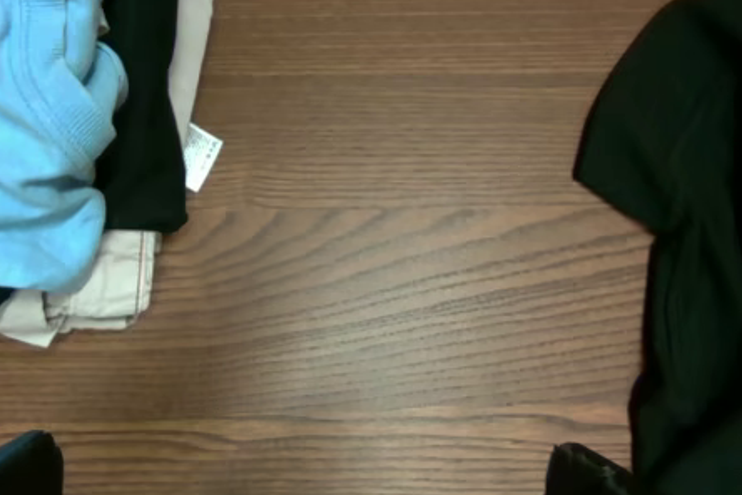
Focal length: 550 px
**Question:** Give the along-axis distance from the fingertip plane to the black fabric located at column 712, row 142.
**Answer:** 0.276m

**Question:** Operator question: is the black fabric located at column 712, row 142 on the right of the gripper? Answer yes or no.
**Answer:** Yes

